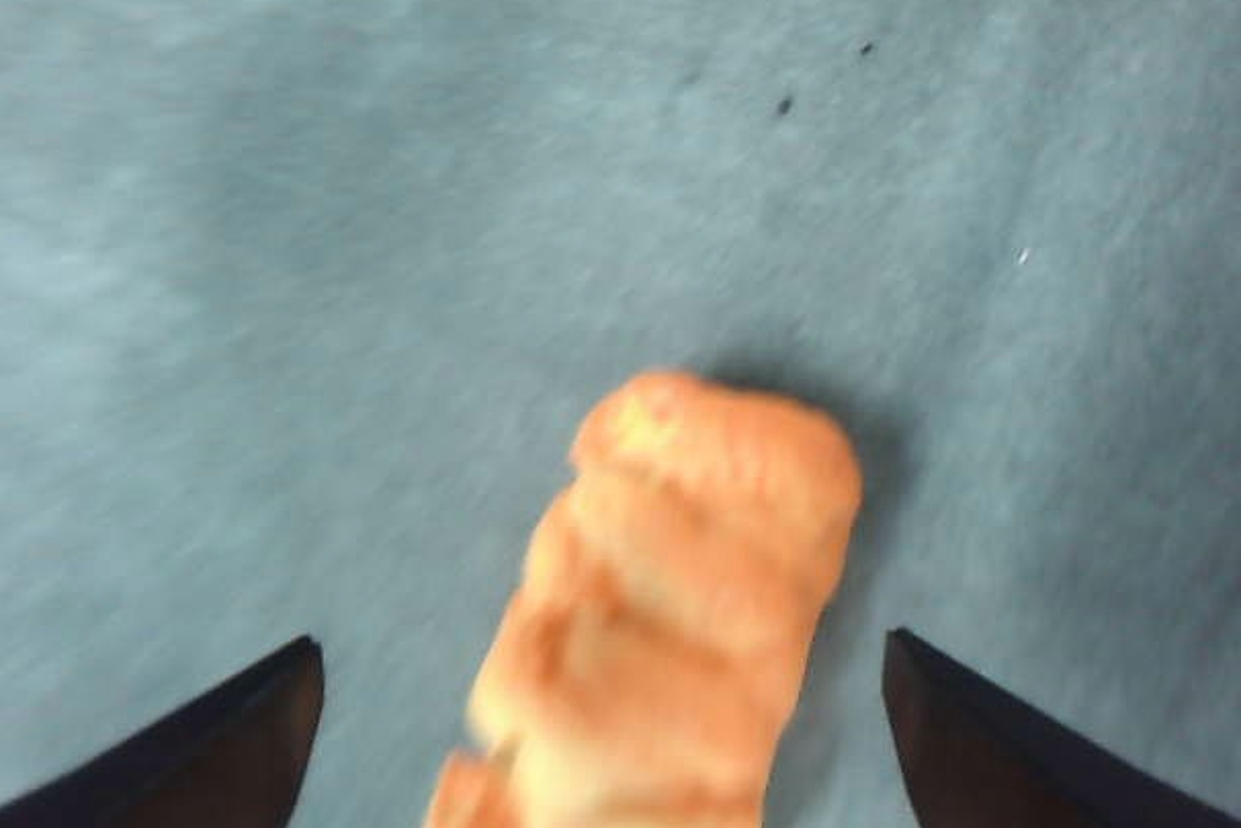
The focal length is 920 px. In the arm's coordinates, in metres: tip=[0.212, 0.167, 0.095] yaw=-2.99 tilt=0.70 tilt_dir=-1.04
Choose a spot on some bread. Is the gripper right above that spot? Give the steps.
Bread: at (646, 640)
Spot straight below the gripper: (671, 672)
Error right in the image ≈ -0.004 m
Error up in the image ≈ 0.006 m
Image right, in the arm's axes = (cos(yaw), sin(yaw)) = (cos(-2.99), sin(-2.99)) = (-0.989, -0.151)
Image up, in the arm's axes = (-sin(yaw), cos(yaw)) = (0.151, -0.989)
Move = error right · image right + error up · image up = -0.004 · (-0.989, -0.151) + 0.006 · (0.151, -0.989) = (0.005, -0.005) m
Target = tip + move = (0.212, 0.167) + (0.005, -0.005) = (0.217, 0.162) m
Length of the move = √(0.005² + (-0.005)²) = 0.007 m
Lined up (within 0.02 m)? 0.007 < 0.02, so yes
